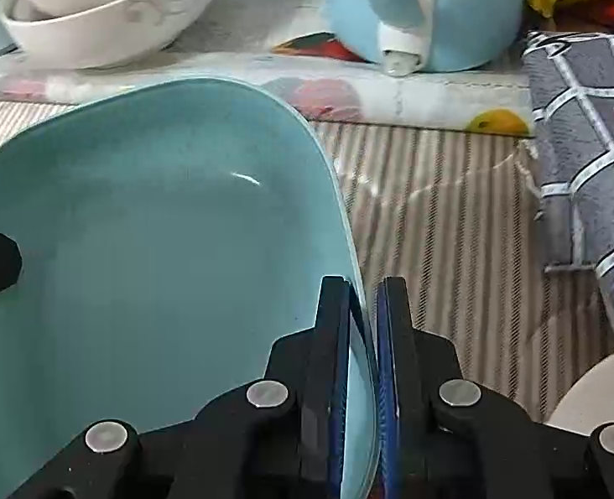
The point at (582, 37) appears at a camera distance of 246 mm.
Relative to the camera, the point at (407, 155) sits at a depth of 303 mm.
The depth of the point at (418, 364) is 89 mm.
The distance between the lens and the point at (273, 158) is 154 mm.
The camera is separated from the point at (192, 392) by 156 mm.
Checking the point at (8, 328) against the point at (304, 350), the farther from the camera turns out to be the point at (8, 328).
